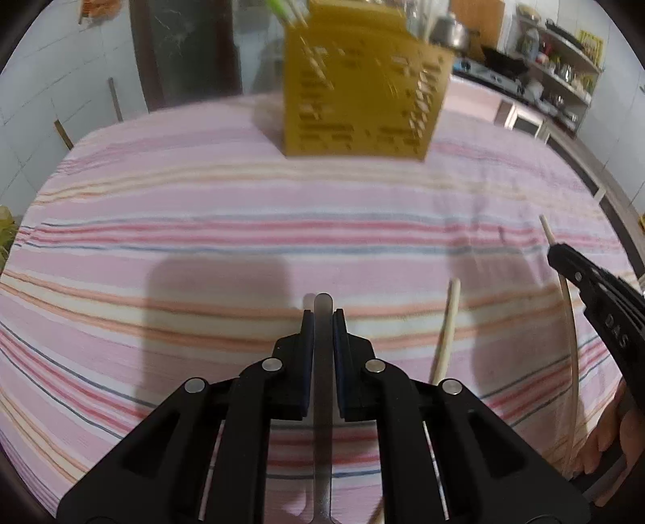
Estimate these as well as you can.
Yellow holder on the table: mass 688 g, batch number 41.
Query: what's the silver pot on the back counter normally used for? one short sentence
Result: It is normally used for cooking food.
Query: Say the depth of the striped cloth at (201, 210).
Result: 7.0 in
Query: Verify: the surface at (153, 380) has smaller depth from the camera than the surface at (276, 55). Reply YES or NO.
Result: YES
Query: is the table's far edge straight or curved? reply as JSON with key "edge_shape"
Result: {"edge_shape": "curved"}
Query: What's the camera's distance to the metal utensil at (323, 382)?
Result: 4.2 in
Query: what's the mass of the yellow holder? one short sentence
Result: The yellow holder has a mass of 688 g.
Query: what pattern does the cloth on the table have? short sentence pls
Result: The cloth has a pattern of multicoloured stripes.
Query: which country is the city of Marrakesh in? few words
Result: Morocco
